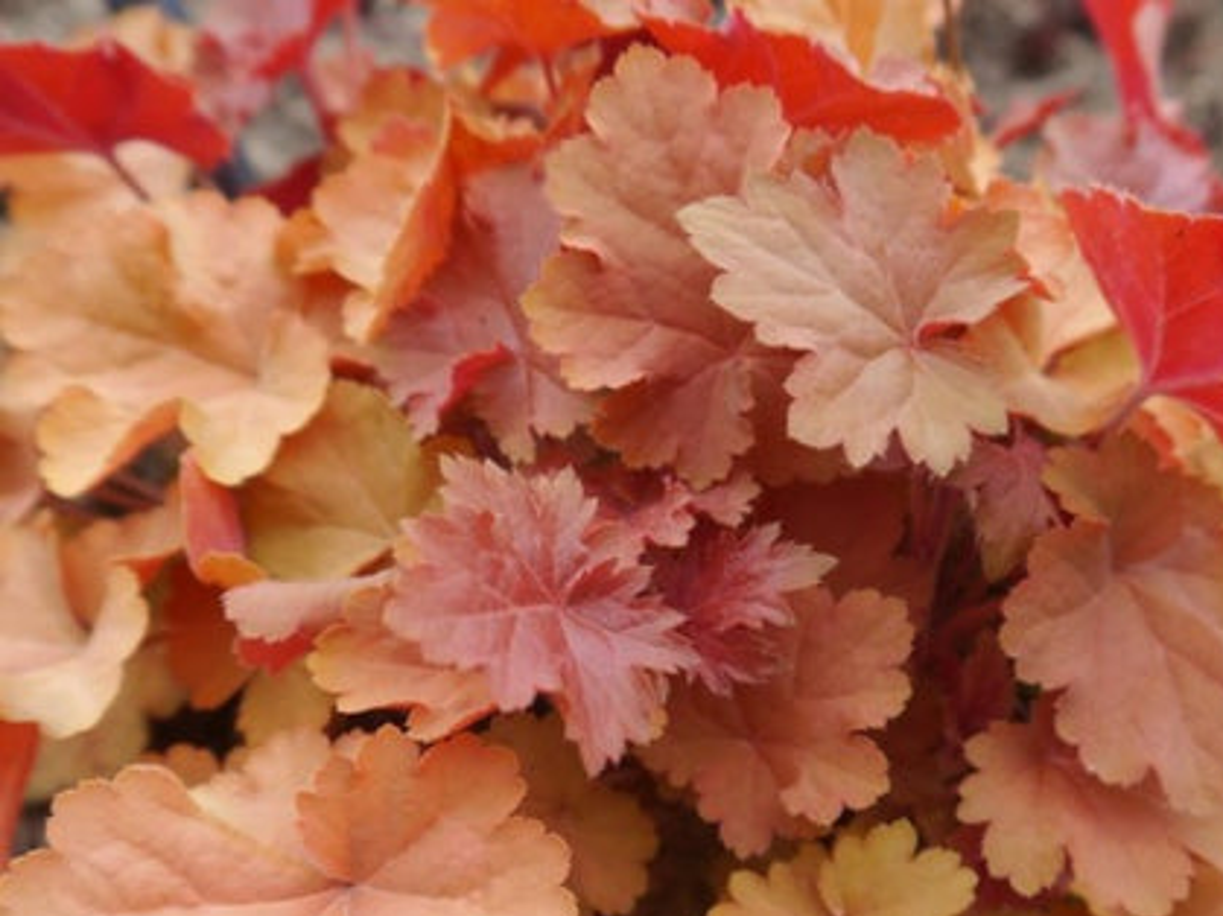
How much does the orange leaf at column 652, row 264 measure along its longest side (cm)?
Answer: About 8.3 centimetres.
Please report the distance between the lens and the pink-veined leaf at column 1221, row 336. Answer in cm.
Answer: About 46.1 centimetres.
